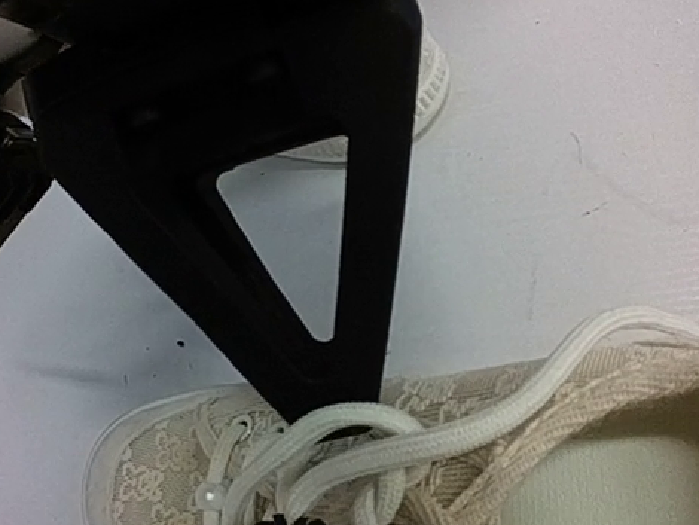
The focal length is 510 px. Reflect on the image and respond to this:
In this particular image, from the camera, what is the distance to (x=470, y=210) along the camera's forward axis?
197 mm

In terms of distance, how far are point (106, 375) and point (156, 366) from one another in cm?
4.4

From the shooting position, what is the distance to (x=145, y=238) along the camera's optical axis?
0.260 feet

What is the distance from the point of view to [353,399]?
0.096 metres

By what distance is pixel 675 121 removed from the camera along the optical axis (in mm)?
168

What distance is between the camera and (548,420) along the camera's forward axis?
0.082 meters

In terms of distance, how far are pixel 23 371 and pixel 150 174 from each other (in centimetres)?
32.7

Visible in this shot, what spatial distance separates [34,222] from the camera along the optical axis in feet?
1.389

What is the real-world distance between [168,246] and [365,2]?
50 millimetres

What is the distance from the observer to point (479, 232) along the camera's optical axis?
0.626ft

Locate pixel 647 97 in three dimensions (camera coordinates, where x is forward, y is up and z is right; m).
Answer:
(0.179, 0.068, 0.125)

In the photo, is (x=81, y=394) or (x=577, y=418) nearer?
(x=577, y=418)

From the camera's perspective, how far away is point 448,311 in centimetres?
18.2

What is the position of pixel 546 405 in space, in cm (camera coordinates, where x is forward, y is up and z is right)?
(8.3, -2.5, 3.5)

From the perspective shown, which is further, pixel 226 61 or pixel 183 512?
pixel 183 512

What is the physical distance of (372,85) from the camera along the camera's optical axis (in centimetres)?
7.1

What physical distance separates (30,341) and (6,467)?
0.324 ft

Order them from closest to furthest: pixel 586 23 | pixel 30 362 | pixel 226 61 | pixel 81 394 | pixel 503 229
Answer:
pixel 226 61
pixel 503 229
pixel 586 23
pixel 81 394
pixel 30 362

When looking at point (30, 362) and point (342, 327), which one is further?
point (30, 362)

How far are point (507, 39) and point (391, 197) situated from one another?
19.7cm

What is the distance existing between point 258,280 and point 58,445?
0.234 meters

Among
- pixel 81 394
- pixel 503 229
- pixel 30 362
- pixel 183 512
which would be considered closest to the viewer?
pixel 183 512

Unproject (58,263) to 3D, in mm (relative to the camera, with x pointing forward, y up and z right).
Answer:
(354, 0, -228)
